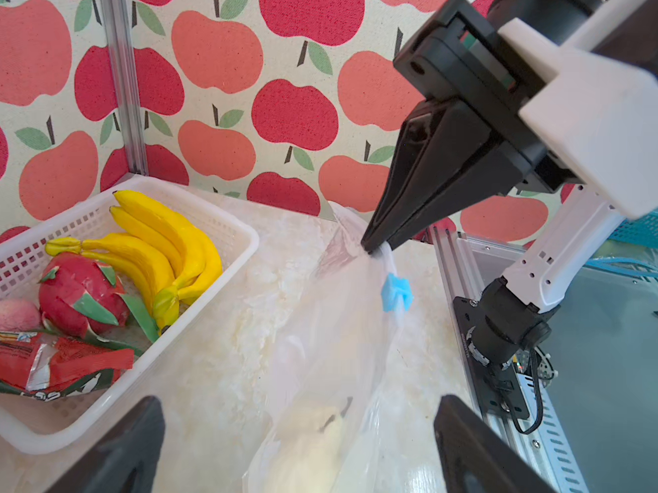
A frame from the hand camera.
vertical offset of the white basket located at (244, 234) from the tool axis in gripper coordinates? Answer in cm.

16.9cm down

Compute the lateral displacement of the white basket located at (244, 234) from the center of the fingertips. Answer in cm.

9.2cm to the left

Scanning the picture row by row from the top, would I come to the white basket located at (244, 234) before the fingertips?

yes

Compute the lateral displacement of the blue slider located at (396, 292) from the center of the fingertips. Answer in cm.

4.7cm to the right

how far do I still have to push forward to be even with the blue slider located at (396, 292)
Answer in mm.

72mm

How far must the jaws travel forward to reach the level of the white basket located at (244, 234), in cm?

40.4cm

